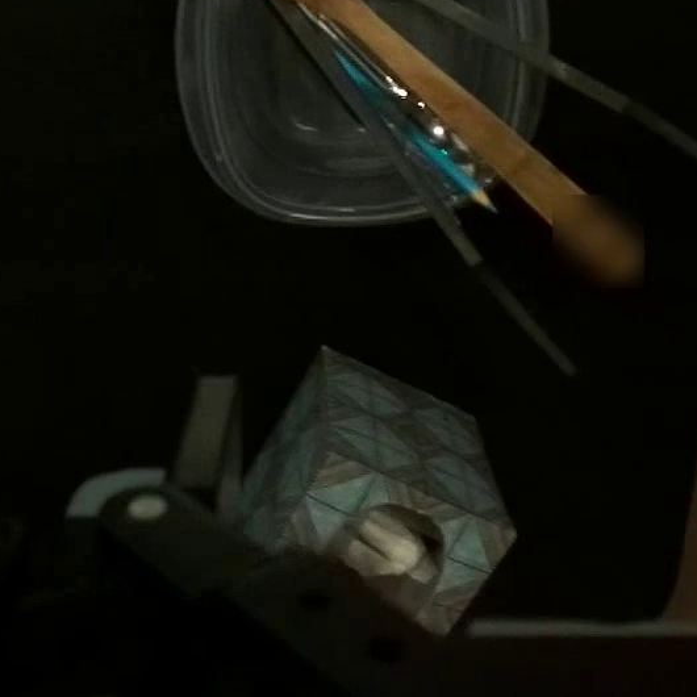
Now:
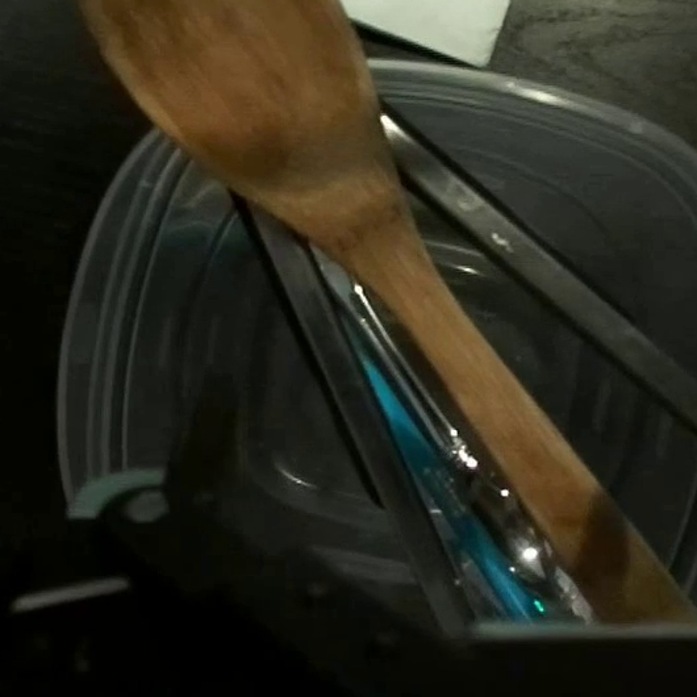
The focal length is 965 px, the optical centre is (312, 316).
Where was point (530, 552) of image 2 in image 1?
[438, 130]
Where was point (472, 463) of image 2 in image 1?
[402, 93]
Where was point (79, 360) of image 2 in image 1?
[190, 90]
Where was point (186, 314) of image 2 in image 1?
[233, 51]
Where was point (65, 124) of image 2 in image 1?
out of view
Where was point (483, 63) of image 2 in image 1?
out of view
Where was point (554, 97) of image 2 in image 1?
out of view
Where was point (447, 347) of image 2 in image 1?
[376, 39]
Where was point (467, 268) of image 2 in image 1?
out of view
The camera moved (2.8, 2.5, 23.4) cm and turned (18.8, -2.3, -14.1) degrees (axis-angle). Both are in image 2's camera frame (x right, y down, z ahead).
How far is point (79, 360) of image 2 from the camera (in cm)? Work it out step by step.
Match in image 1: (190, 90)
Lens distortion: small
Without the rotation = (190, 90) rotated by (-18.8, 2.3, 14.1) degrees = (250, 391)
Disparity in x = 250 - 79 = 171 px
Pixels from centre = 250 - 312 = -62 px
Depth = (focal length * move right - pixels from centre * move ahead) / disparity = (965 * 2.8 - (-62) * 23.4) / 171 = (2702 - (-1450.8)) / 171 = 4152.8 / 171 = 24.3 cm
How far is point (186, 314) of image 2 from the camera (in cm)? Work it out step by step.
Match in image 1: (233, 51)
Lens distortion: small
Without the rotation = (233, 51) rotated by (-18.8, 2.3, 14.1) degrees = (300, 365)
Disparity in x = 300 - 186 = 114 px
Pixels from centre = 300 - 312 = -12 px
Depth = (focal length * move right - pixels from centre * move ahead) / disparity = (965 * 2.8 - (-12) * 23.4) / 114 = (2702 - (-280.8)) / 114 = 2982.8 / 114 = 26.2 cm
